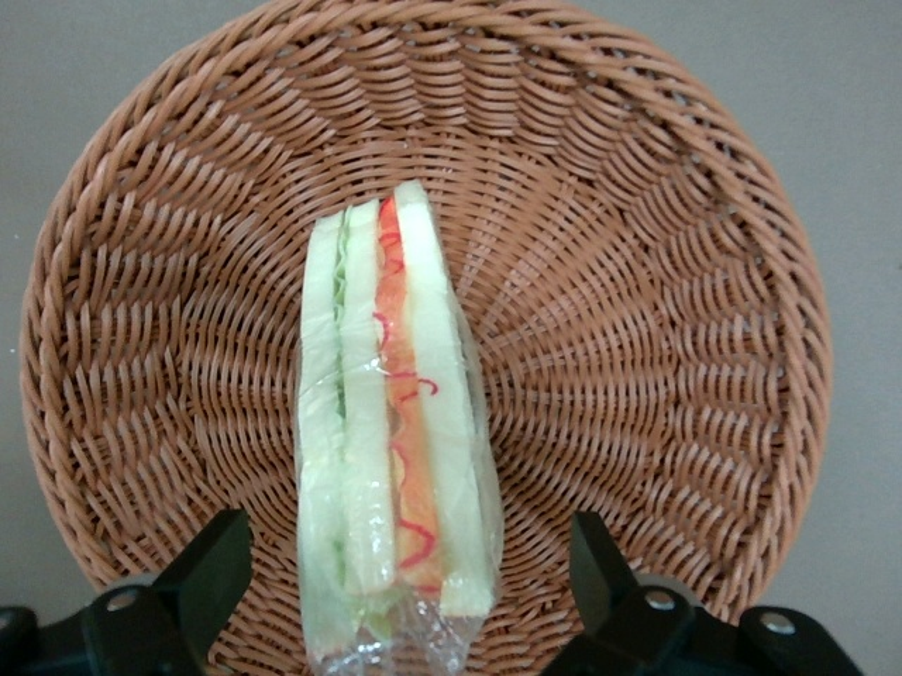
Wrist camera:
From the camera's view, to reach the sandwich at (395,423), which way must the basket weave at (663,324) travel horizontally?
left
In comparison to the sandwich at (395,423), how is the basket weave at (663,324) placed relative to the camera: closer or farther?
farther
